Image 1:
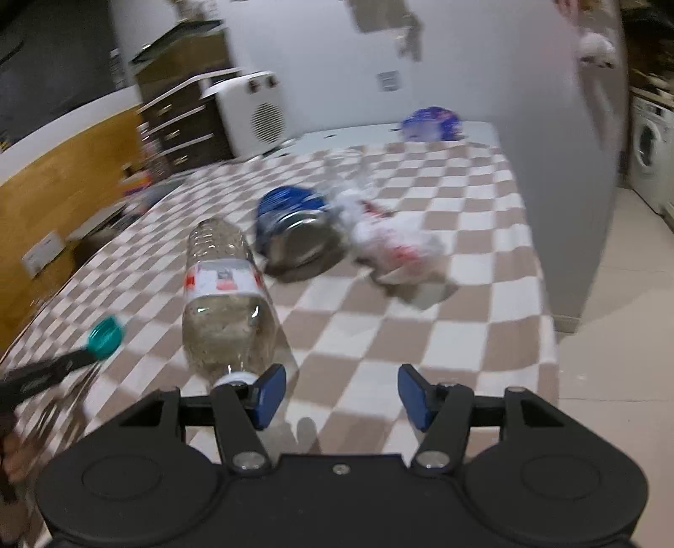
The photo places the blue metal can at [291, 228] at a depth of 26.6 centimetres.
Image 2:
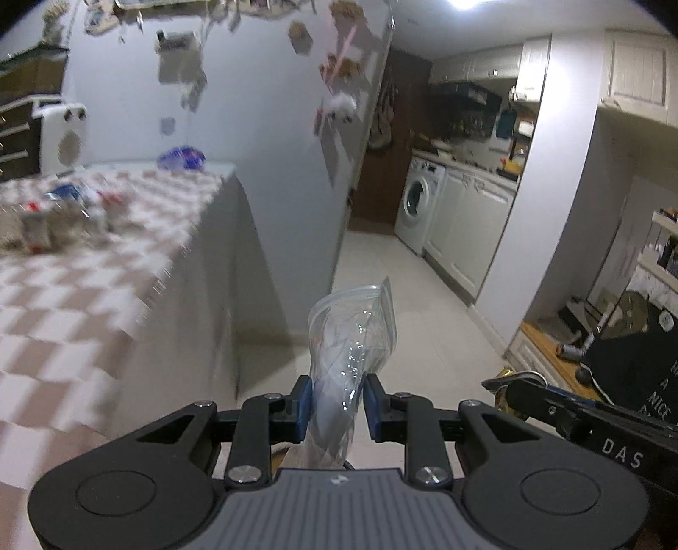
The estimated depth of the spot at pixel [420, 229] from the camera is 269.1 centimetres.
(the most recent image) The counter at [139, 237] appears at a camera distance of 33.9 centimetres.
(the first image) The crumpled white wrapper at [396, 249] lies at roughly 21.6 centimetres from the camera.
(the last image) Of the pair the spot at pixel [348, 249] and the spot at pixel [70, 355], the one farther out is the spot at pixel [348, 249].
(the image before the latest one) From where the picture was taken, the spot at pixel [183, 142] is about 79.9 centimetres away.
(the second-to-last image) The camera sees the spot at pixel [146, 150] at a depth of 79.8 centimetres.
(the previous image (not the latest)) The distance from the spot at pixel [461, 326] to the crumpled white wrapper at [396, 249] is 7.0 centimetres.
